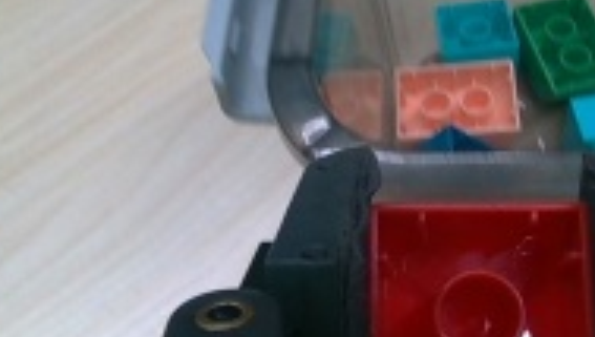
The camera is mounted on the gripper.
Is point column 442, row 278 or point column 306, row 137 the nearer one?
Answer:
Point column 442, row 278.
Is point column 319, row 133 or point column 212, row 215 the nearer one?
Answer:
Point column 319, row 133.
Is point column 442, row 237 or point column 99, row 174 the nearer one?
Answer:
Point column 442, row 237.
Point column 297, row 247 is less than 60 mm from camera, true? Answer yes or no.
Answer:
No.
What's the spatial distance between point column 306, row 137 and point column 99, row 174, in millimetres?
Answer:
~189 mm.
